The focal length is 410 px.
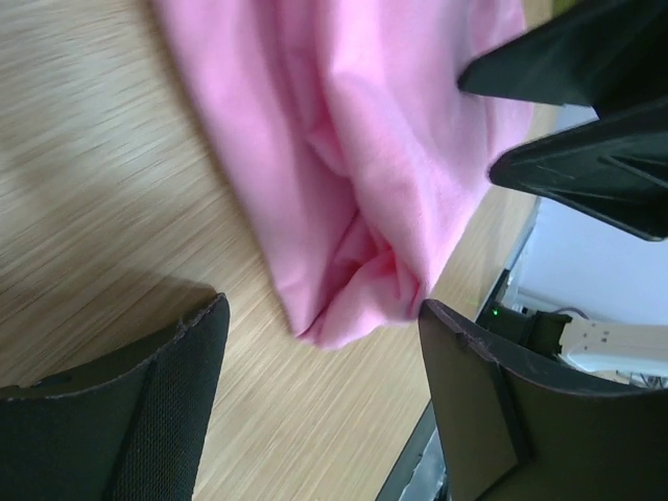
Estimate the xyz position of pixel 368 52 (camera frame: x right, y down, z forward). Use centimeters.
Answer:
(1.0, -6.0, 12.2)

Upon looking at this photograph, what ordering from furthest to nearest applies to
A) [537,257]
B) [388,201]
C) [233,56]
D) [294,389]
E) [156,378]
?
[537,257] > [294,389] > [388,201] > [233,56] > [156,378]

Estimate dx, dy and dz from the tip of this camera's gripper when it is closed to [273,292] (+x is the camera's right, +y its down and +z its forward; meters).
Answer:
(-0.023, -0.001, 0.027)

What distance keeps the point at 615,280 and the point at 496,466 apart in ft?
3.06

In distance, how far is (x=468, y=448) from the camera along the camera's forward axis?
9.8 centimetres

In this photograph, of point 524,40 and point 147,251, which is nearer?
point 147,251

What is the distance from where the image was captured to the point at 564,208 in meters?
0.82

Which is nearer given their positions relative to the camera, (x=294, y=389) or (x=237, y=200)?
(x=237, y=200)

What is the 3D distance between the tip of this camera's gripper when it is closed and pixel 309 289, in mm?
26

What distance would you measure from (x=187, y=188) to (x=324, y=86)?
0.05 m

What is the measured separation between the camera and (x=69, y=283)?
0.10 meters

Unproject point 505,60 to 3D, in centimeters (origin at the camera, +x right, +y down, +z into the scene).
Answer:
(6.8, -7.7, 16.1)

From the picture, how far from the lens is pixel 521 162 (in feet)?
0.46

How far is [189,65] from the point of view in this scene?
10.5 centimetres

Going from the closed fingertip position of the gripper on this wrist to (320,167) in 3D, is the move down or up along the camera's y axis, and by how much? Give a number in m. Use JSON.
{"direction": "up", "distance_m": 0.049}

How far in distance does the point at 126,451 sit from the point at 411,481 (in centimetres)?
63.0

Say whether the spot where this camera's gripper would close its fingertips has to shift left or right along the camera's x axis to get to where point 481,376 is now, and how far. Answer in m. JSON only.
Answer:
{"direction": "right", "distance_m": 0.036}

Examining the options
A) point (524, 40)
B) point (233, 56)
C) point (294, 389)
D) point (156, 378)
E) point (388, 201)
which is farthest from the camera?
point (294, 389)

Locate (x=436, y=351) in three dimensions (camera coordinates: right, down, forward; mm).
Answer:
(31, 30, 125)

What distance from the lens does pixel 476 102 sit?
180 millimetres

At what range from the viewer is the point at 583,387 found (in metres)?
0.07

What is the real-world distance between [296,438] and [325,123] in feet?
0.62

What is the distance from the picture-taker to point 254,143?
126 mm

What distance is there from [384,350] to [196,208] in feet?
0.76

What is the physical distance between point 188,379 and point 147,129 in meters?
0.07

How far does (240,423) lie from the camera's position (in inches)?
7.38
